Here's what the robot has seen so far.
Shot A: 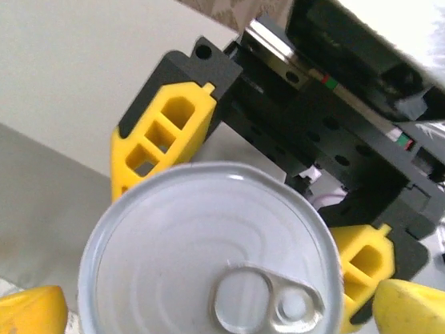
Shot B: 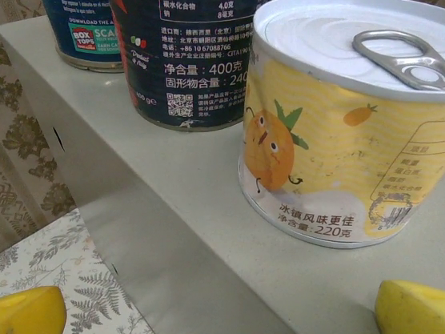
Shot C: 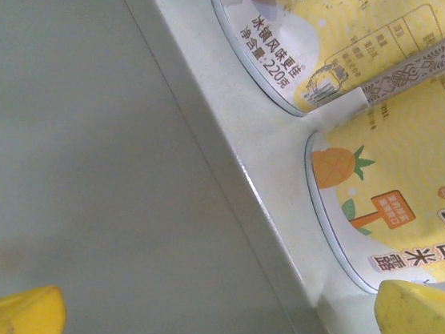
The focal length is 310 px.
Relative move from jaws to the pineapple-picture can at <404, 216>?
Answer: 6.1 cm to the right, 1.7 cm up and 1.9 cm forward in the gripper frame.
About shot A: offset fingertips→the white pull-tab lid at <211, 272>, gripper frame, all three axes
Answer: The fingertips need to go 0.3 cm to the left, 0.8 cm up and 0.3 cm forward.
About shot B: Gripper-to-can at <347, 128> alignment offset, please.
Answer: About 3.3 cm to the right and 5.0 cm up.
